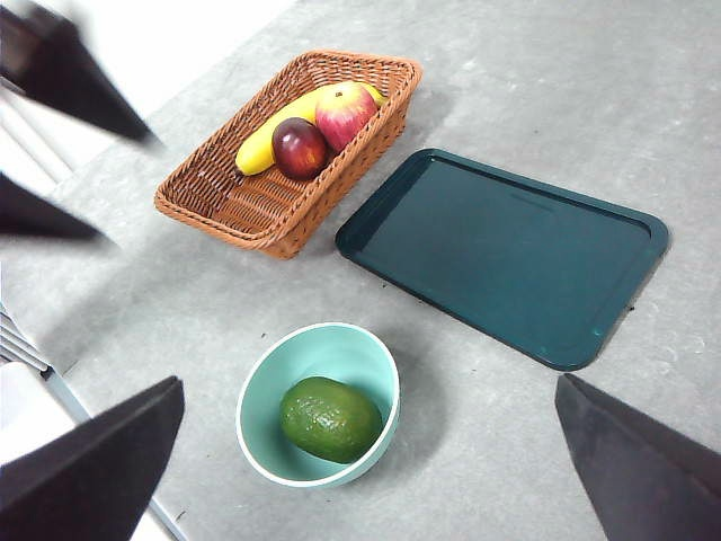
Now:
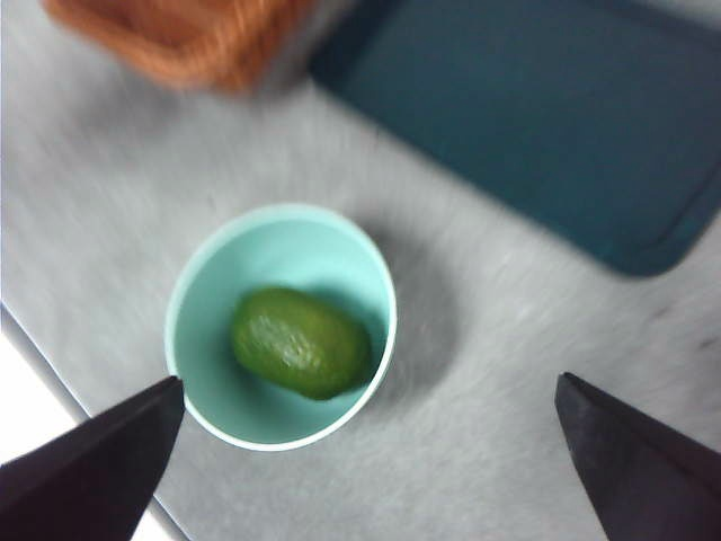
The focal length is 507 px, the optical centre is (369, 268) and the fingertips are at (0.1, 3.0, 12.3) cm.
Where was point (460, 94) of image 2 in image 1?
[440, 254]
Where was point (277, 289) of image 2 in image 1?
[317, 377]
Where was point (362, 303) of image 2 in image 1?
[374, 392]
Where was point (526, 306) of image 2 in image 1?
[493, 394]
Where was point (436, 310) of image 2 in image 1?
[429, 400]
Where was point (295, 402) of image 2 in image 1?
[325, 465]
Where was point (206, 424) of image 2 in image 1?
[255, 464]
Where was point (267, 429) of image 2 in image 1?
[305, 475]
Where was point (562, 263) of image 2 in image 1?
[516, 362]
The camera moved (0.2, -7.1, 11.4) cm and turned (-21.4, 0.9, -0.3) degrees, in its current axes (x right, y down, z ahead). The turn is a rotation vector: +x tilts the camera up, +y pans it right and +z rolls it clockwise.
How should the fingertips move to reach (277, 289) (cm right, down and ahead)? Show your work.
Same point in image 1: (317, 377)
Lens distortion: small
With the camera's turn undone = (317, 377) rotated by (21.4, -0.9, 0.3) degrees = (309, 185)
Parallax in y = 185 − 289 = -104 px
Pixels from centre = 185 − 268 = -83 px
Depth = (focal length × move down − pixels from centre × move ahead) / parallax = (507 × (-7.1) − (-83) × 11.4) / (-104) = (-3599.7 − (-946.2)) / (-104) = -2653.5 / (-104) = 25.5 cm
Right of the camera = (x − centre x) × depth / focal length = (277 − 369) × 25.5 / 507 = -4.6 cm
Down from the camera = (y − centre y) × depth / focal length = (289 − 268) × 25.5 / 507 = 1.1 cm
Offset = (right, down, depth) − fingertips = (-4.6, 1.1, 25.5) − (0.1, 3.0, 12.3) = (-4.7, -1.9, 13.2) cm
Between the fingers? no
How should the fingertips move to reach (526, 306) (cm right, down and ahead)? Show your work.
Same point in image 1: (493, 394)
Lens distortion: small
With the camera's turn undone = (493, 394) rotated by (21.4, -0.9, 0.3) degrees = (482, 202)
Parallax in y = 202 − 306 = -104 px
Pixels from centre = 202 − 268 = -66 px
Depth = (focal length × move down − pixels from centre × move ahead) / parallax = (507 × (-7.1) − (-66) × 11.4) / (-104) = (-3599.7 − (-752.4)) / (-104) = -2847.3 / (-104) = 27.4 cm
Right of the camera = (x − centre x) × depth / focal length = (526 − 369) × 27.4 / 507 = 8.5 cm
Down from the camera = (y − centre y) × depth / focal length = (306 − 268) × 27.4 / 507 = 2.1 cm
Offset = (right, down, depth) − fingertips = (8.5, 2.1, 27.4) − (0.1, 3.0, 12.3) = (8.4, -0.9, 15.1) cm
Between the fingers? no
